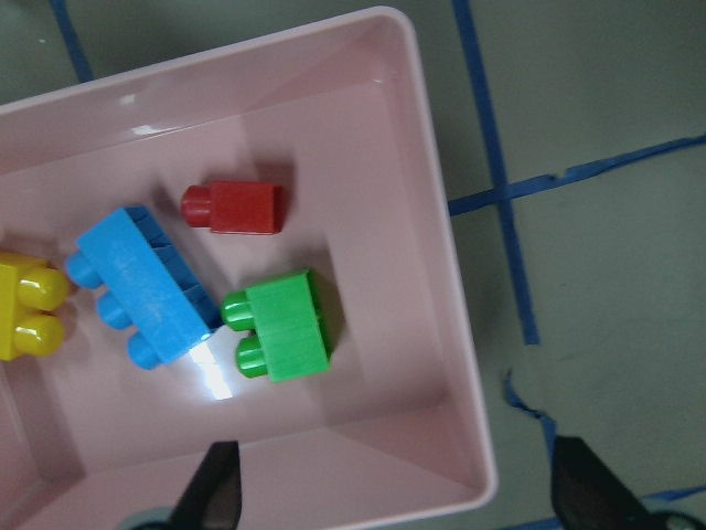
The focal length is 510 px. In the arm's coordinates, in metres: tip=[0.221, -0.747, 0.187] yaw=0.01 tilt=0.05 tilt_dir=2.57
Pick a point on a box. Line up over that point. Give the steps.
Box: pixel (314, 109)
Spot straight below the gripper: (385, 327)
Error right in the picture ~ -0.044 m
Error up in the picture ~ 0.143 m
Picture right, in the arm's axes = (cos(yaw), sin(yaw)) = (cos(0.01), sin(0.01)) = (1.000, 0.010)
Picture up, in the arm's axes = (-sin(yaw), cos(yaw)) = (-0.010, 1.000)
Move = error right * picture right + error up * picture up = -0.044 * (1.000, 0.010) + 0.143 * (-0.010, 1.000) = (-0.045, 0.143) m
Target = tip + move = (0.221, -0.747) + (-0.045, 0.143) = (0.176, -0.604) m
Distance to move = sqrt((-0.045)**2 + 0.143**2) = 0.150 m
Already lined up (within 0.02 m)? 0.150 >= 0.02, so no
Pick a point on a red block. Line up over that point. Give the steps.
Red block: pixel (226, 207)
Spot straight below the gripper: (385, 327)
Error right in the picture ~ -0.095 m
Error up in the picture ~ 0.082 m
Picture right, in the arm's axes = (cos(yaw), sin(yaw)) = (cos(0.01), sin(0.01)) = (1.000, 0.010)
Picture up, in the arm's axes = (-sin(yaw), cos(yaw)) = (-0.010, 1.000)
Move = error right * picture right + error up * picture up = -0.095 * (1.000, 0.010) + 0.082 * (-0.010, 1.000) = (-0.096, 0.081) m
Target = tip + move = (0.221, -0.747) + (-0.096, 0.081) = (0.125, -0.666) m
Distance to move = sqrt((-0.096)**2 + 0.081**2) = 0.126 m
Already lined up (within 0.02 m)? 0.126 >= 0.02, so no
